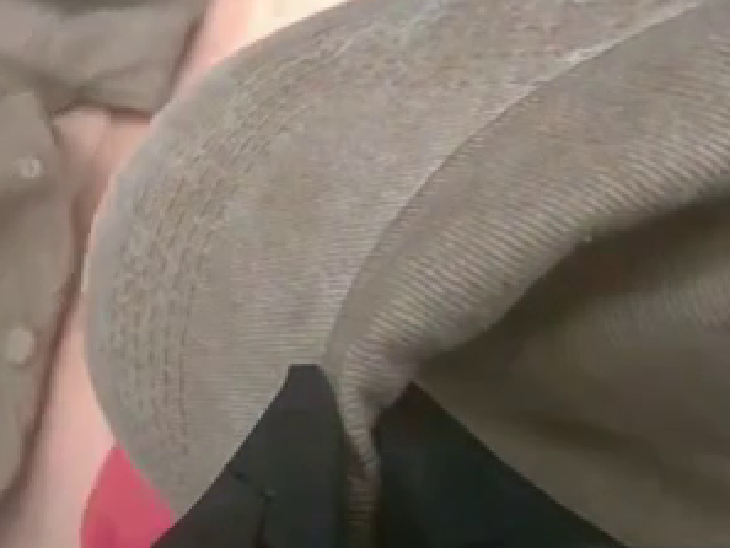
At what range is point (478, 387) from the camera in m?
0.113

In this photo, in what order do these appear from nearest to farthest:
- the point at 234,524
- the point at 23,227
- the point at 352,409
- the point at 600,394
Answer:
the point at 234,524
the point at 352,409
the point at 600,394
the point at 23,227

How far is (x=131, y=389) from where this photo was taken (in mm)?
128

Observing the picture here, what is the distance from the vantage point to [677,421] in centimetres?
11.7

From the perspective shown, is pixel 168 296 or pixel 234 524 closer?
pixel 234 524

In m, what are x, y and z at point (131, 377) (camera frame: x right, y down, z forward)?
(-0.039, 0.017, 0.128)

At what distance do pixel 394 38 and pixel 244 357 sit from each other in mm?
53

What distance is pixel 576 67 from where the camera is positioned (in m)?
0.106

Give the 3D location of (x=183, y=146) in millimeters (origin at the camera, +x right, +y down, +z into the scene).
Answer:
(-30, -21, 127)

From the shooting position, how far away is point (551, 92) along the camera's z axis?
105 millimetres

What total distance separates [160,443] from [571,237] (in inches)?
2.82

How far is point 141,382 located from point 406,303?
52mm

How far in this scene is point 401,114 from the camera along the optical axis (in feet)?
0.368

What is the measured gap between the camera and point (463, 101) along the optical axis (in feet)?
0.359

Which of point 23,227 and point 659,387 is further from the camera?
point 23,227

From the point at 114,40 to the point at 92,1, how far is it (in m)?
0.026

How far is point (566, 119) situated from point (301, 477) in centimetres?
5.8

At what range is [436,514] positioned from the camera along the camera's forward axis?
6.8cm

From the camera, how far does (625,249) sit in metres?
0.107

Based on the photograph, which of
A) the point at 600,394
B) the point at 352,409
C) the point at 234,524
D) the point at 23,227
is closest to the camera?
the point at 234,524

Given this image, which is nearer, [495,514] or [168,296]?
[495,514]

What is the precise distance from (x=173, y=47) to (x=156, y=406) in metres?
0.267

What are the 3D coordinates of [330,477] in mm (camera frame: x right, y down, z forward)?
(-3, 19, 73)
